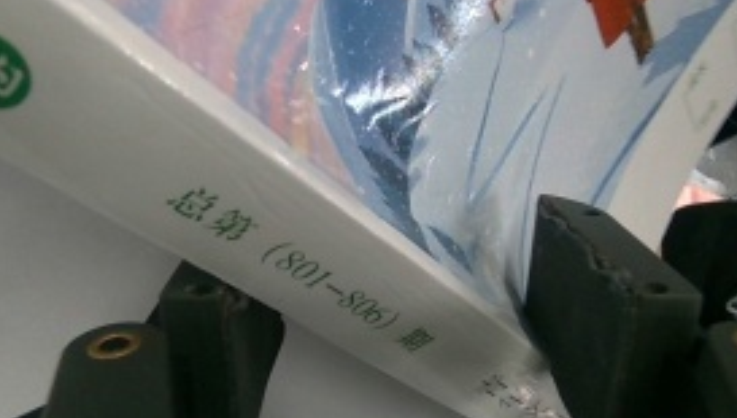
Depth to the surface at (190, 209), please.
6.5 centimetres.
Compare the depth of the surface at (117, 295) and the surface at (471, 338); which is closer to the camera?
The surface at (471, 338).
Looking at this photo, what's the depth of the surface at (22, 319)?
10.3 centimetres.
depth of the surface at (71, 219)
11.4 centimetres.
How far from the camera would you say the surface at (355, 217) is?
6.9 centimetres.
What's the range from the camera to the surface at (338, 386)?
12.6 centimetres.
